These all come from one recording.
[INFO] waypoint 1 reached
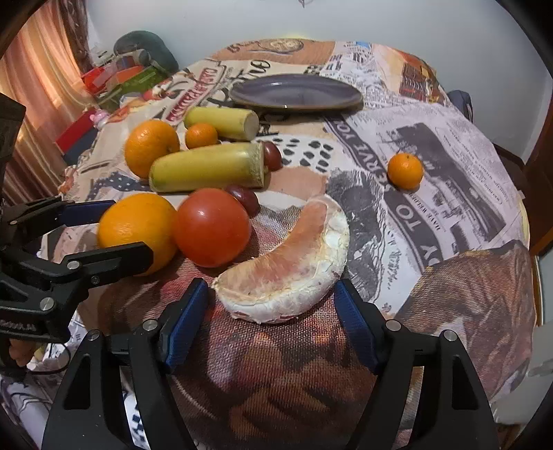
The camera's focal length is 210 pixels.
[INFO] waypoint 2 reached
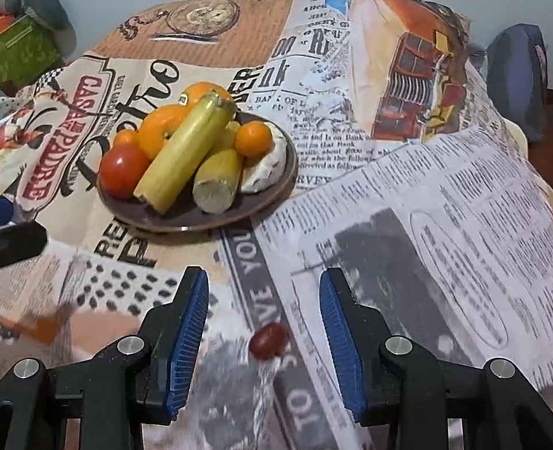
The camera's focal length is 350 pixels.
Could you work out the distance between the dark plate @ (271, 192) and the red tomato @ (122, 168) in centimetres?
around 13 centimetres
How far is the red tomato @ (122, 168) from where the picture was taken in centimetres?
around 28 centimetres
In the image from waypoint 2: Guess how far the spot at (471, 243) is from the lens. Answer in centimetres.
around 26 centimetres
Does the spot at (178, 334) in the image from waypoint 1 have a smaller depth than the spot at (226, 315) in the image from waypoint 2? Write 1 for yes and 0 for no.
1
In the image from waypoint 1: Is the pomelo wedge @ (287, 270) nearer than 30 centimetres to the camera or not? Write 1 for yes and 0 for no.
1
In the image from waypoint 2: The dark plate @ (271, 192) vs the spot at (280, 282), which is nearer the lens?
the spot at (280, 282)
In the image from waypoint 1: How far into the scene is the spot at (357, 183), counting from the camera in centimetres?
around 17 centimetres
